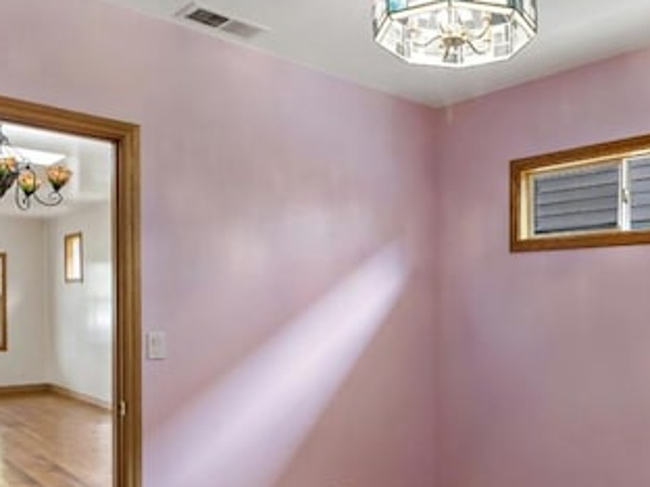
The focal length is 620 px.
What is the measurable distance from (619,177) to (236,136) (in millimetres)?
1978

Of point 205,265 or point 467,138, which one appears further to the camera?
point 467,138

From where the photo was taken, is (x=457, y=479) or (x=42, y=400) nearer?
(x=457, y=479)

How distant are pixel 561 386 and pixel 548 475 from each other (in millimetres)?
527

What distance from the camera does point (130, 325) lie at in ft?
9.64

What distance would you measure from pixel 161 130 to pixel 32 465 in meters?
3.99

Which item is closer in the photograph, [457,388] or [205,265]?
[205,265]

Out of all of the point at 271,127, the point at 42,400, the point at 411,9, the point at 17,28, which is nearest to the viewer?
the point at 411,9

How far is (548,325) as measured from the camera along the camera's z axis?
3.25m

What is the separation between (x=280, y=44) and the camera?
10.9 ft

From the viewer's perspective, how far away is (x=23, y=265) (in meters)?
10.4

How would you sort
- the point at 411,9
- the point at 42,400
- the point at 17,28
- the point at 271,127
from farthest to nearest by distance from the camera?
the point at 42,400, the point at 271,127, the point at 17,28, the point at 411,9

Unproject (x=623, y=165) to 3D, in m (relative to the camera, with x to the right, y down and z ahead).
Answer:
(1.56, -0.42, 3.02)

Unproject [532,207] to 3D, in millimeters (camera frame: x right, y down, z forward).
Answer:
(1225, -221, 3497)

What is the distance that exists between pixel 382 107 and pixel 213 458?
223 cm

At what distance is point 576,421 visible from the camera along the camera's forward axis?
3051 millimetres

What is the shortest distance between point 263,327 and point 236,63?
134 centimetres

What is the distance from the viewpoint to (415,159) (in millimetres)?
4008

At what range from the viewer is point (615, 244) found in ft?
9.68

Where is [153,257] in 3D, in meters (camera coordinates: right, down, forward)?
(-0.74, 0.07, 3.03)

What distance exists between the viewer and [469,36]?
180 cm

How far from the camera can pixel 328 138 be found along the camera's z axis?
11.9 ft

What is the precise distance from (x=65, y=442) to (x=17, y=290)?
432 cm
